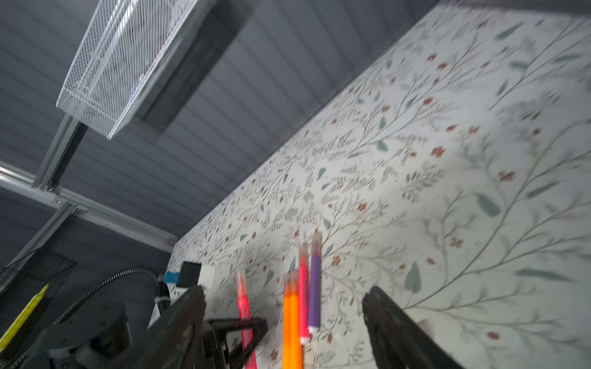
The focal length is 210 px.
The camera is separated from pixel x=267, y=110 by 611 mm.
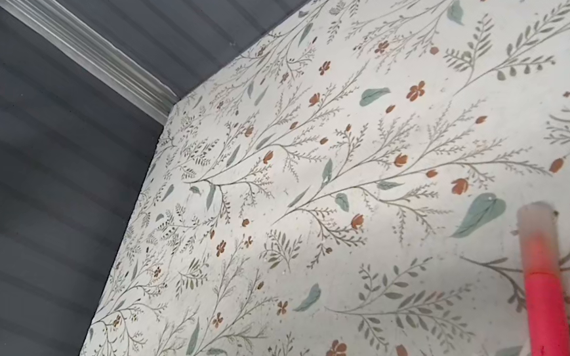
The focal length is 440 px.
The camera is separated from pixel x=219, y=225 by 485 mm.
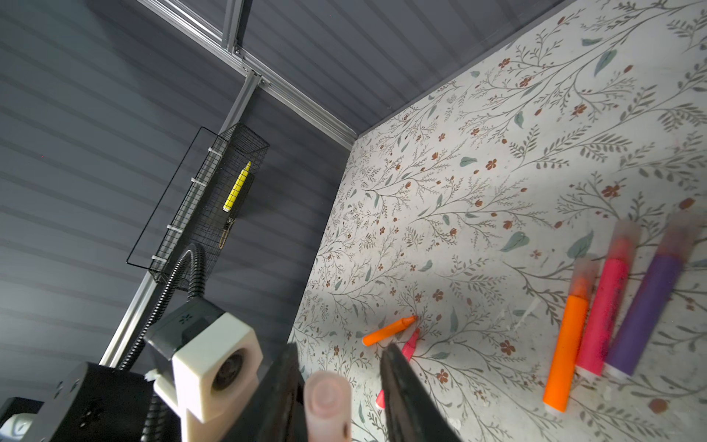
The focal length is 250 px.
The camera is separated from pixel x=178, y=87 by 660 mm.
